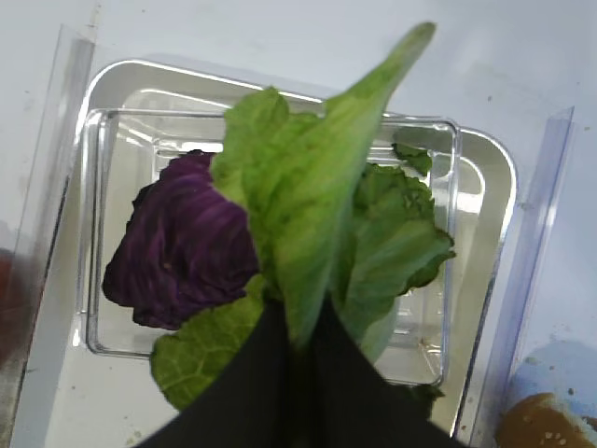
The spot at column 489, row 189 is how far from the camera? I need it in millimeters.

Close to 265 mm.

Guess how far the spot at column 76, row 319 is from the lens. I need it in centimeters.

Roughly 30.4 cm.

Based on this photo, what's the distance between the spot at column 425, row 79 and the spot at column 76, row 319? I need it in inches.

10.7 in

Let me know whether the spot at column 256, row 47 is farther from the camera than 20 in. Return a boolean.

false

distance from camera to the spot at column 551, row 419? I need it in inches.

Roughly 8.3 in.

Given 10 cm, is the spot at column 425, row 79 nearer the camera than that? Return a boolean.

false

